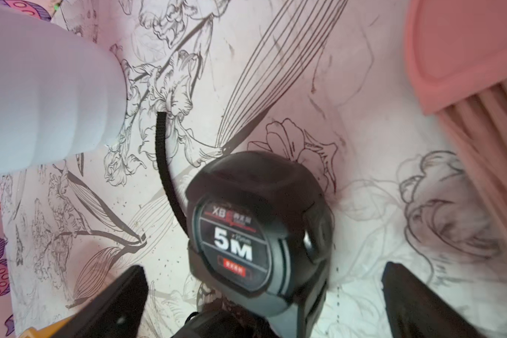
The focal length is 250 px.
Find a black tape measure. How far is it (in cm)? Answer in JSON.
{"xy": [257, 226], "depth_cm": 9.9}
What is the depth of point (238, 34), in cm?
15.4
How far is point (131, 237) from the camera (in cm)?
24.5
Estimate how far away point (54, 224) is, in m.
0.38
